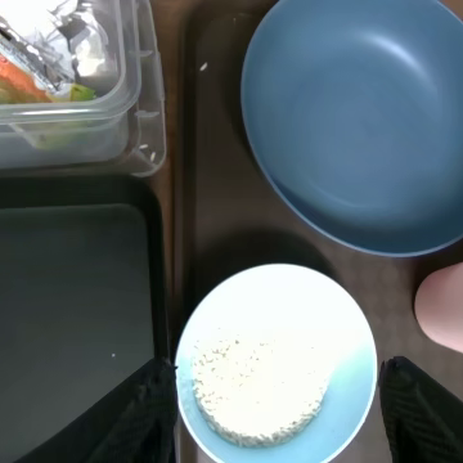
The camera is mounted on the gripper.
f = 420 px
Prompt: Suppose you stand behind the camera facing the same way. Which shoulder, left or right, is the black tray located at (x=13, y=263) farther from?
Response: right

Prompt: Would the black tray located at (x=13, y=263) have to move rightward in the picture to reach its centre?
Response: yes

